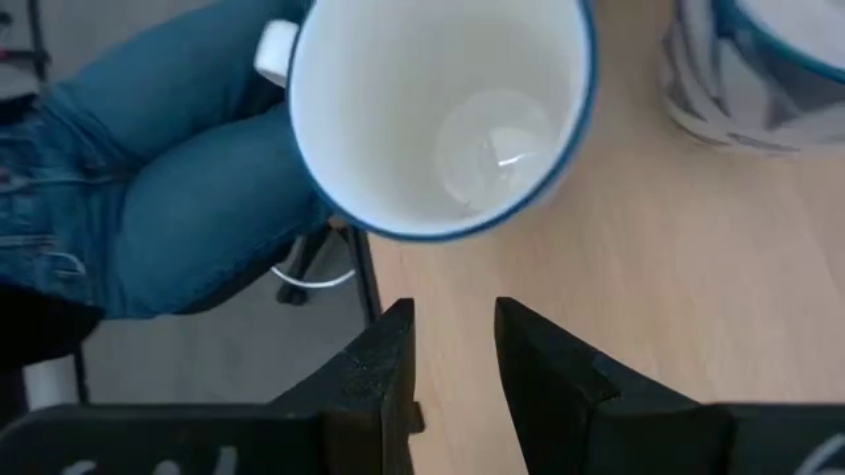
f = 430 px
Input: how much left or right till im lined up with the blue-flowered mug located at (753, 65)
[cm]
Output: 6.3 centimeters right
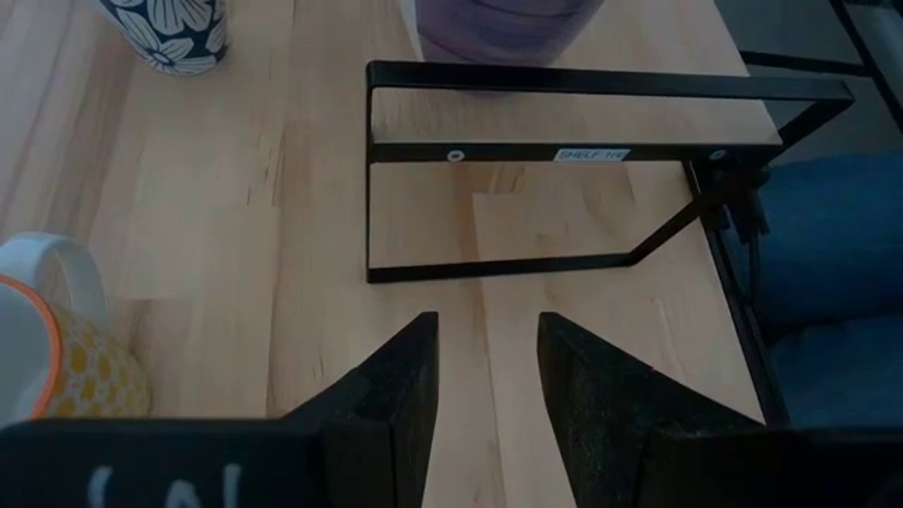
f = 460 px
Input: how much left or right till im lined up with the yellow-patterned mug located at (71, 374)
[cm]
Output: 15.7 centimeters left
